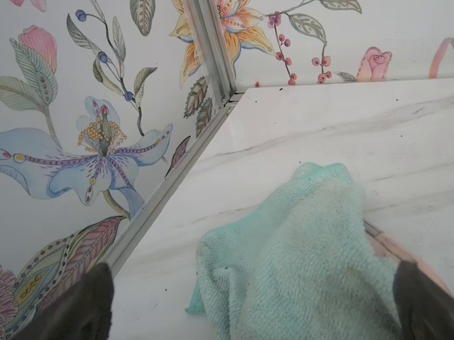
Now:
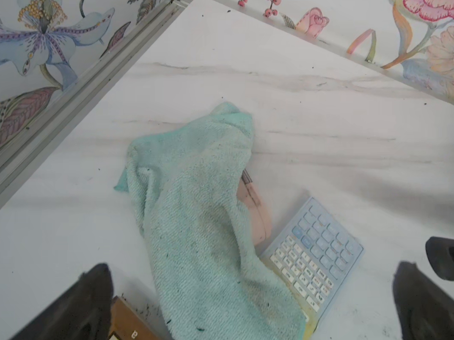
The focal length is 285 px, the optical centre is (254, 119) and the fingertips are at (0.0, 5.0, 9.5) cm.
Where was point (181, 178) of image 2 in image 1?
[270, 251]
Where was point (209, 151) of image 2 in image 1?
[301, 205]
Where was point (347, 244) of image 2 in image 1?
out of view
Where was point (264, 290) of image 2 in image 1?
out of view
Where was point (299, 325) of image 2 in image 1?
out of view
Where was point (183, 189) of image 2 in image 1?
[278, 267]
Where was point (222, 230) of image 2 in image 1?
[366, 323]
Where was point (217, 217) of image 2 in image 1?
[349, 297]
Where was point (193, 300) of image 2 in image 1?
out of view
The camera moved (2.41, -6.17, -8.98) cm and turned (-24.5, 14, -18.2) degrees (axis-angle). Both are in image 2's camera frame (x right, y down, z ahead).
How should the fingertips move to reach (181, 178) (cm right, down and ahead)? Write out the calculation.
Match in image 1: (270, 251)
Lens distortion: small
Without the rotation = (270, 251) rotated by (24.5, -14, 18.2) degrees = (181, 112)
Shift in y = 112 − 178 = -66 px
Pixels from centre = 112 − 119 = -7 px
Depth = (focal length × move down − pixels from centre × move ahead) ÷ shift = (285 × (-6.17) − (-7) × (-8.98)) ÷ (-66) = (-1758.45 − 62.86) ÷ (-66) = -1821.31 ÷ (-66) = 27.6 cm
Right of the camera ≈ -7.1 cm
Down from the camera ≈ 5.4 cm
From the fingertips = (right, down, depth) − fingertips = (-7.1, 5.4, 27.6) − (0.0, 5.0, 9.5) = (-7.1, 0.4, 18.1) cm
Would the fingertips close on that exact spot? no
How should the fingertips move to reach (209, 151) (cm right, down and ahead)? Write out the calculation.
Match in image 1: (301, 205)
Lens distortion: small
Without the rotation = (301, 205) rotated by (24.5, -14, 18.2) degrees = (222, 81)
Shift in y = 81 − 151 = -70 px
Pixels from centre = 81 − 119 = -38 px
Depth = (focal length × move down − pixels from centre × move ahead) ÷ shift = (285 × (-6.17) − (-38) × (-8.98)) ÷ (-70) = (-1758.45 − 341.24) ÷ (-70) = -2099.69 ÷ (-70) = 30.0 cm
Right of the camera ≈ -4.8 cm
Down from the camera ≈ 3.2 cm
From the fingertips = (right, down, depth) − fingertips = (-4.8, 3.2, 30.0) − (0.0, 5.0, 9.5) = (-4.8, -1.8, 20.5) cm
Would the fingertips close on that exact spot? no
